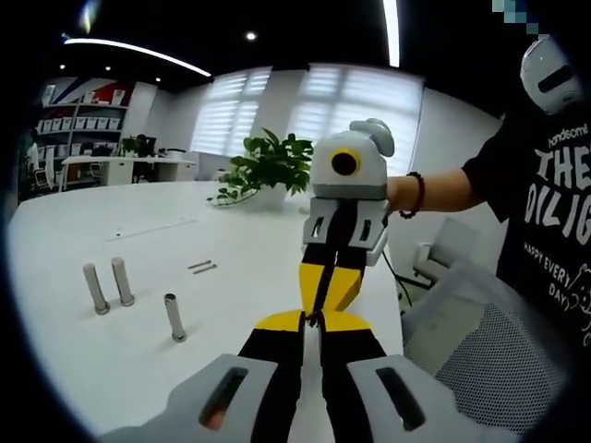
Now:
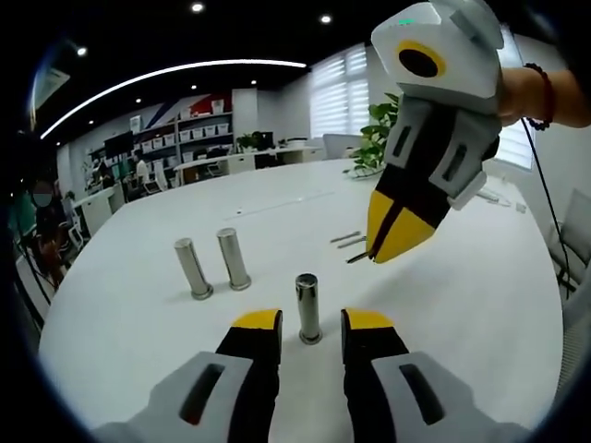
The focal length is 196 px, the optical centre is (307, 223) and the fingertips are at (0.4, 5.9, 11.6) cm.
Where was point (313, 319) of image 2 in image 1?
[179, 324]
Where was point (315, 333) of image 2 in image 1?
[181, 334]
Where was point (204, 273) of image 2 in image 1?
[102, 292]
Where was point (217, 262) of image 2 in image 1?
[110, 283]
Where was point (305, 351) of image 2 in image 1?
[177, 346]
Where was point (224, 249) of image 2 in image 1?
[116, 274]
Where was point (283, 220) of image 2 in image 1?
[153, 246]
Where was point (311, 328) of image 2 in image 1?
[178, 330]
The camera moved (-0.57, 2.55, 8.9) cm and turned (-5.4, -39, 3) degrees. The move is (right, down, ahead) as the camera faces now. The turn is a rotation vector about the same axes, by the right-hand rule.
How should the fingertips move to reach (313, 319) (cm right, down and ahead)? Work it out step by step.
Match in image 1: (179, 324)
Lens distortion: too large to triangulate
Depth by eye ~ 12.5 cm
Right of the camera ~ 0.5 cm
Down from the camera ~ 6.7 cm
From the fingertips = (right, down, depth) - fingertips = (0.5, 6.7, 12.5) - (0.4, 5.9, 11.6) = (0.1, 0.8, 0.9) cm
Would the fingertips close on that exact spot? maybe
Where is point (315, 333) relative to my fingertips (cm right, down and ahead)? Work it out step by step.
Match in image 1: (181, 334)
Lens distortion: too large to triangulate
Depth by eye ~ 13.3 cm
Right of the camera ~ 0.6 cm
Down from the camera ~ 8.4 cm
From the fingertips = (right, down, depth) - fingertips = (0.6, 8.4, 13.3) - (0.4, 5.9, 11.6) = (0.2, 2.5, 1.7) cm
Would the fingertips close on that exact spot? no
